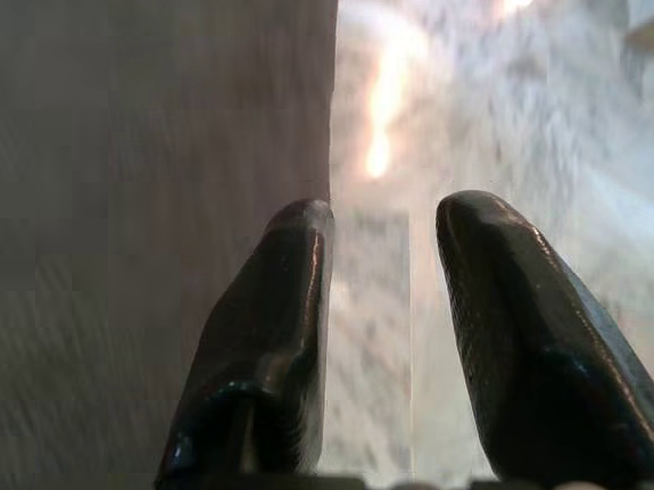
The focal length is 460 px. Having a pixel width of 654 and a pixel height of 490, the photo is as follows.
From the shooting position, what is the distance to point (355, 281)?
2.662 feet

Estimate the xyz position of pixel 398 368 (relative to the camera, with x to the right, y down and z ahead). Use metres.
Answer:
(0.126, 0.219, 0.817)

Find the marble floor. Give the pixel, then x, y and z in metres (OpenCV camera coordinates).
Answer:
[508,66], at (0.435, -0.428, 1.078)

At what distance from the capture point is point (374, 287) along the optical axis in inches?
32.48

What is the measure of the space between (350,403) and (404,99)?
0.592 metres

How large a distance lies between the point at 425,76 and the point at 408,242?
36.7 cm

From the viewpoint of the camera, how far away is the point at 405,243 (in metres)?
0.866

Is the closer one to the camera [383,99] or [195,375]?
[195,375]

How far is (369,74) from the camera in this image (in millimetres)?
896

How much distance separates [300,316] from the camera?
63mm

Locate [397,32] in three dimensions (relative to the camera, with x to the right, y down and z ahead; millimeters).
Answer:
(147, -448, 946)

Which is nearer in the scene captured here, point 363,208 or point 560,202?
point 363,208

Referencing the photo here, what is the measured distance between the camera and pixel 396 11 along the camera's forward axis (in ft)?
3.129

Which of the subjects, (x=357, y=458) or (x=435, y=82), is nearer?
(x=357, y=458)

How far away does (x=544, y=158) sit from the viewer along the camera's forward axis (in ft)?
3.504

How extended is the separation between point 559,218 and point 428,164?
1.212 feet

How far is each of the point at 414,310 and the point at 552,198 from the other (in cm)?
47.2

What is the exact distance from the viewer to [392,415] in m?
0.797
